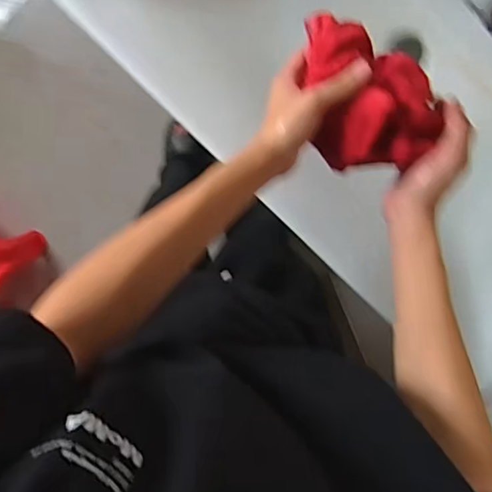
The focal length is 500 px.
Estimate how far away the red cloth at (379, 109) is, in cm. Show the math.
Opposite edges: (333, 15), (333, 169)
Real size ≈ 15.4 cm
Apparent size = 169 - 15 = 154 px
Depth = focal length × real size / apparent size = 500 × 15.4 / 154 = 50.0 cm
